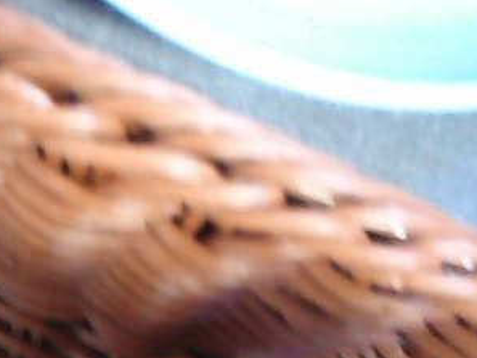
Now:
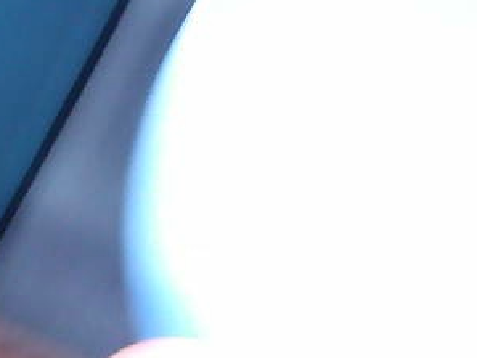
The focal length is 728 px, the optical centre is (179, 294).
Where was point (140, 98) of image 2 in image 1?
out of view
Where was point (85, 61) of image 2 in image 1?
out of view
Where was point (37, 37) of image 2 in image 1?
out of view
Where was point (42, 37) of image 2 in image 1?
out of view
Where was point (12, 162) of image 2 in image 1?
out of view
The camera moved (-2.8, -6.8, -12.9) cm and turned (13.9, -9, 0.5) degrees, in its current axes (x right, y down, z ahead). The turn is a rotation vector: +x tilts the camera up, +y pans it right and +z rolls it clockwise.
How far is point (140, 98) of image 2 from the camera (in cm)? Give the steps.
Match in image 1: out of view, so can't triangulate
Depth by eye ≈ 30.6 cm
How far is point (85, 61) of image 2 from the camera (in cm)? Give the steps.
Match in image 1: out of view, so can't triangulate
Depth by eye ≈ 30.7 cm
